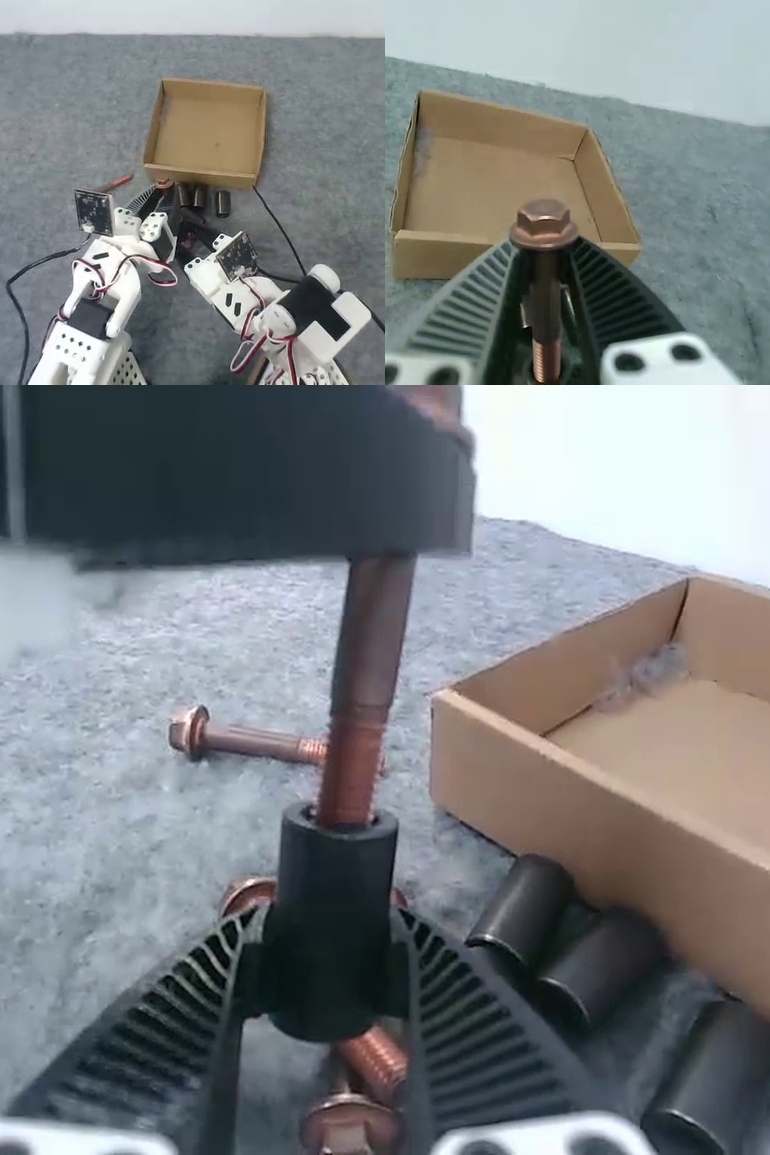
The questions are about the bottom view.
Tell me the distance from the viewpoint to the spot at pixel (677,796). 10.2 inches
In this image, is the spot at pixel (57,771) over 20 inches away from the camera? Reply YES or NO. NO
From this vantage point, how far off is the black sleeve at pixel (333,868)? 4.4 inches
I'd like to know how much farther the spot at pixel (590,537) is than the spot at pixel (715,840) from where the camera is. 13.2 inches
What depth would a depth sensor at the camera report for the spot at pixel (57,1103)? 3.1 inches
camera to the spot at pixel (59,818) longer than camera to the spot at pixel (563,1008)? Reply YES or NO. YES
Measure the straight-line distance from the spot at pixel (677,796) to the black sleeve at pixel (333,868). 7.3 inches
